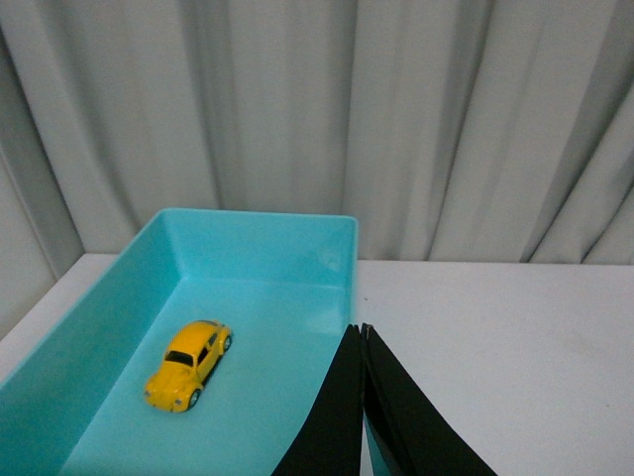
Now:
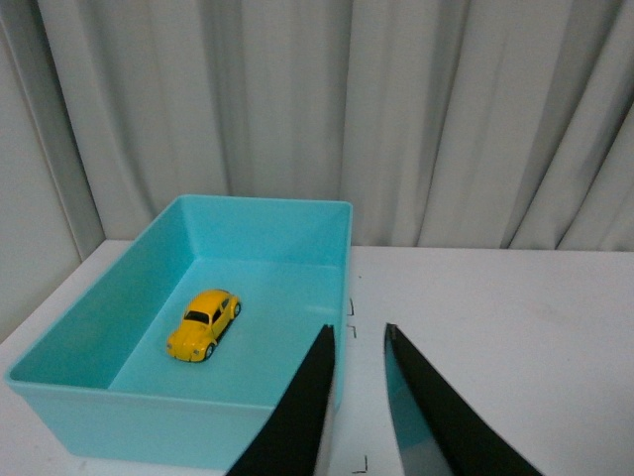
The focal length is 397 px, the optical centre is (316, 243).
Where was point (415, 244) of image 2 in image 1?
[426, 258]
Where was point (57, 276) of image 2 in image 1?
[27, 299]
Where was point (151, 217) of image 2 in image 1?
[133, 230]
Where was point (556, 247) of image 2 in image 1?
[582, 260]
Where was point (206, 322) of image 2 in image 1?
[190, 364]
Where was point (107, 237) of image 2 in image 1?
[86, 250]
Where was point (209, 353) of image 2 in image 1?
[194, 400]
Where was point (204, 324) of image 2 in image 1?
[188, 367]
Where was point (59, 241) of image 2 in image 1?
[28, 261]
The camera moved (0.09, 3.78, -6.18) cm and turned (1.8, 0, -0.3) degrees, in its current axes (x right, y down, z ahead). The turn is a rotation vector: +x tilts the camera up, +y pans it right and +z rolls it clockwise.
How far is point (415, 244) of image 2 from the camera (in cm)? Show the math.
Match in image 1: (426, 258)
Lens distortion: small
With the camera's turn undone = (426, 258) rotated by (-1.8, 0, 0.3) degrees = (426, 271)
Shift in y = 271 - 244 = 27 px
Pixels from centre = 271 - 243 = 28 px
Depth = (focal length * move down - pixels from centre * move ahead) / shift = (397 * 3.78 - 28 * (-6.18)) / 27 = (1500.66 - (-173.04)) / 27 = 1673.7 / 27 = 62.0 cm
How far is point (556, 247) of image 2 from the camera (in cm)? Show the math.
Match in image 1: (582, 260)
Lens distortion: small
With the camera's turn undone = (582, 260) rotated by (-1.8, 0, 0.3) degrees = (582, 274)
Shift in y = 274 - 247 = 27 px
Pixels from centre = 274 - 243 = 31 px
Depth = (focal length * move down - pixels from centre * move ahead) / shift = (397 * 3.78 - 31 * (-6.18)) / 27 = (1500.66 - (-191.58)) / 27 = 1692.24 / 27 = 62.7 cm
